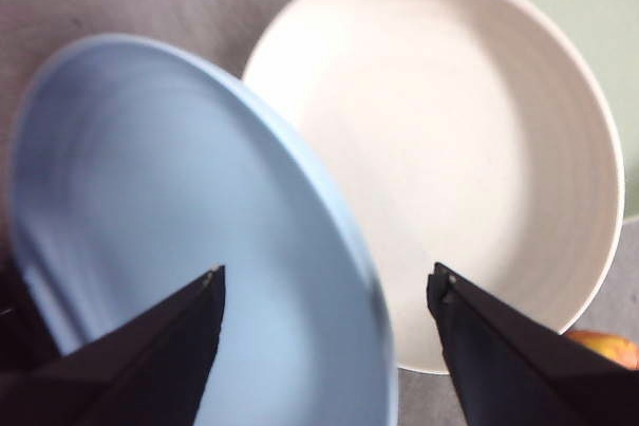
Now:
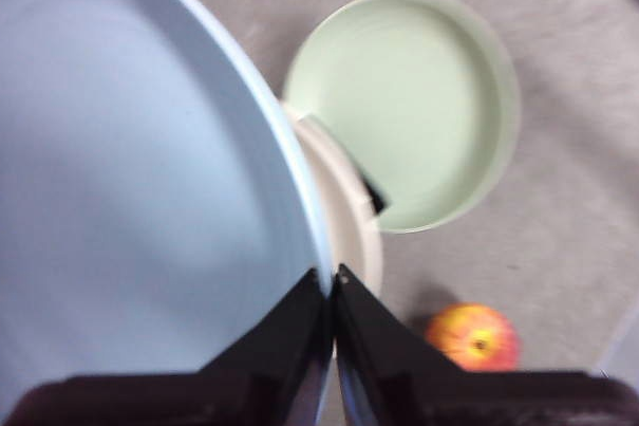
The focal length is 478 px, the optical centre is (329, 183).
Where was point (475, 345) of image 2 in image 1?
hidden
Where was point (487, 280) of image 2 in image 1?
[602, 307]
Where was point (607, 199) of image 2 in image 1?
out of view
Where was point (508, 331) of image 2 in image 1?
out of view
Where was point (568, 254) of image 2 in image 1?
out of view
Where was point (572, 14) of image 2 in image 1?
out of view
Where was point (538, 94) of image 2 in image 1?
out of view
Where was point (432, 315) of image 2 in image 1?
hidden
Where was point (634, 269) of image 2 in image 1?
out of view
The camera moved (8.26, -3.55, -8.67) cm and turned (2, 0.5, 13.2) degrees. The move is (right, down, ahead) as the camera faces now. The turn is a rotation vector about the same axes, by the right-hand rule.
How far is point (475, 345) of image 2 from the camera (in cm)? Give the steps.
Match in image 1: hidden, so can't triangulate
Depth by eye ≈ 40.0 cm
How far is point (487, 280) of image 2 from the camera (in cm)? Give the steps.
Match in image 1: (602, 307)
Lens distortion: small
With the camera's turn undone = (602, 307) rotated by (-2, -0.5, -13.2) degrees = (622, 259)
Shift in x = 622 − 487 = 135 px
Pixels from centre = 622 − 329 = 293 px
Depth = (focal length × move right − pixels from centre × move ahead) ÷ shift = (478 × 8.26 − 293 × (-8.67)) ÷ 135 = (3948.28 − (-2540.31)) ÷ 135 = 6488.59 ÷ 135 = 48.1 cm
